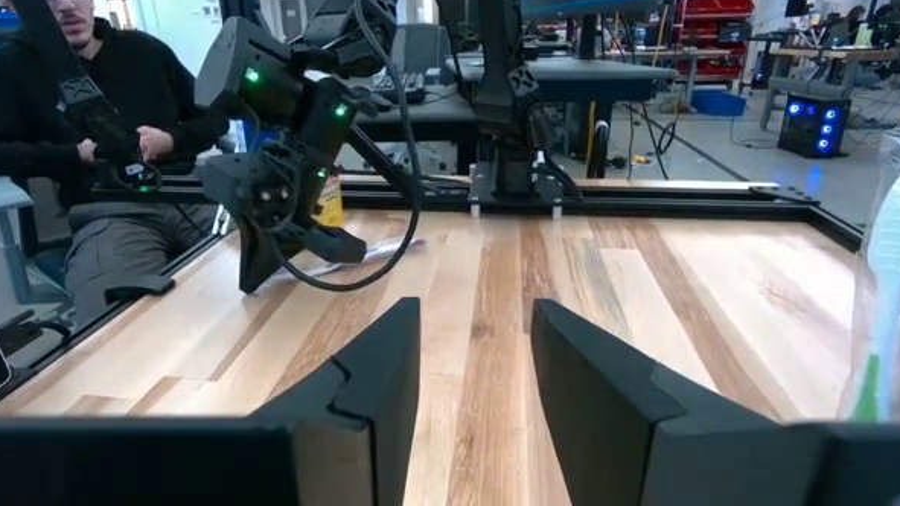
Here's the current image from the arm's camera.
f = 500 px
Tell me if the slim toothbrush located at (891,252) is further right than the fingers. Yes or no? yes
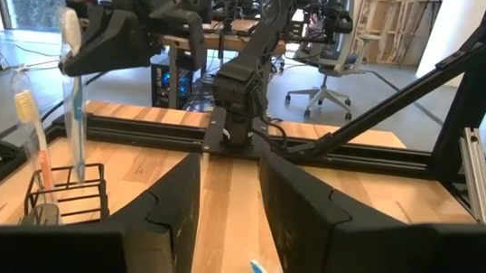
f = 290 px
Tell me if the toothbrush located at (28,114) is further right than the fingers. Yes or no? no
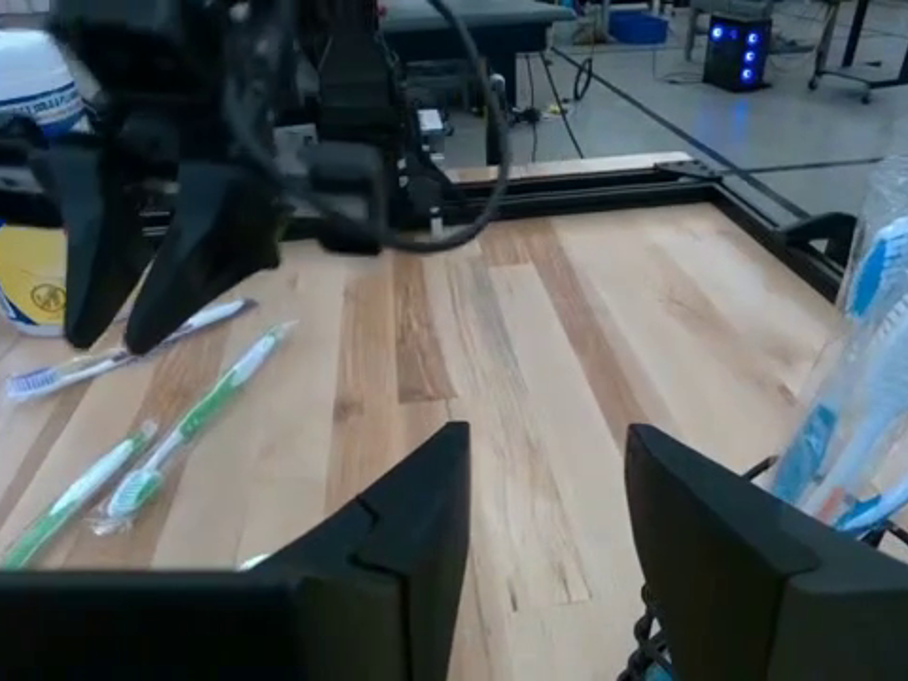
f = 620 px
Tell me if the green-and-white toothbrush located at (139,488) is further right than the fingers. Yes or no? no
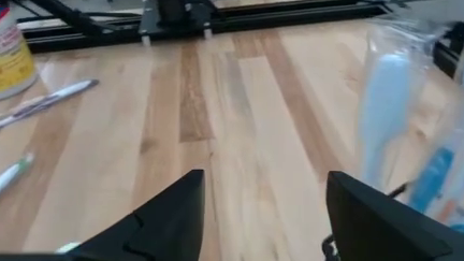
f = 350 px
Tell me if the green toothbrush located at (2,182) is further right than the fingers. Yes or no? no
